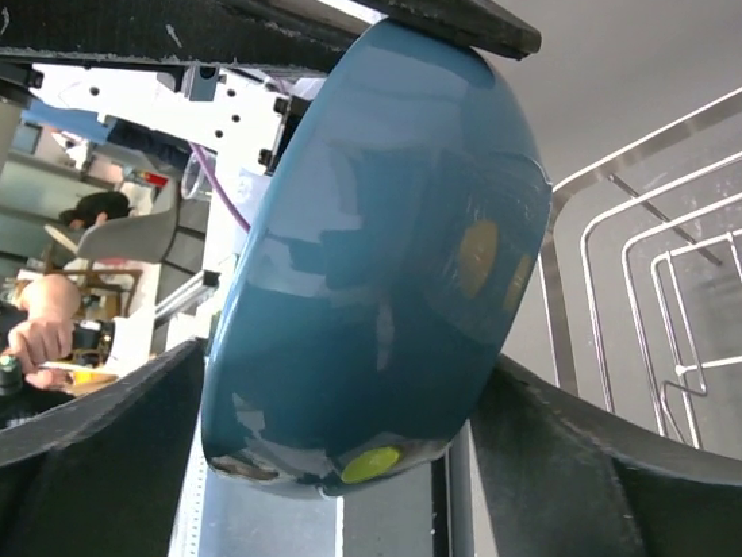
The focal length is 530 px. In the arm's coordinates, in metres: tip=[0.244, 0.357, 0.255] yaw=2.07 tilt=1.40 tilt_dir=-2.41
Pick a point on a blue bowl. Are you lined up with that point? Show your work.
Blue bowl: pixel (387, 264)
Spot straight below the gripper: (691, 425)
Error right in the picture ~ 0.057 m (measured in the arm's xy plane; from this camera angle, the point appears left of the landing spot)
Error up in the picture ~ -0.004 m
Picture right, in the arm's axes = (cos(yaw), sin(yaw)) = (cos(2.07), sin(2.07)) = (-0.479, 0.878)
Picture up, in the arm's axes = (-sin(yaw), cos(yaw)) = (-0.878, -0.479)
Move = error right * picture right + error up * picture up = 0.057 * (-0.479, 0.878) + (-0.004) * (-0.878, -0.479) = (-0.024, 0.052) m
New position = tip + move = (0.244, 0.357) + (-0.024, 0.052) = (0.220, 0.409) m
Distance to move = sqrt((-0.024)**2 + 0.052**2) = 0.057 m
Lined up (within 0.02 m)? 0.057 >= 0.02, so no
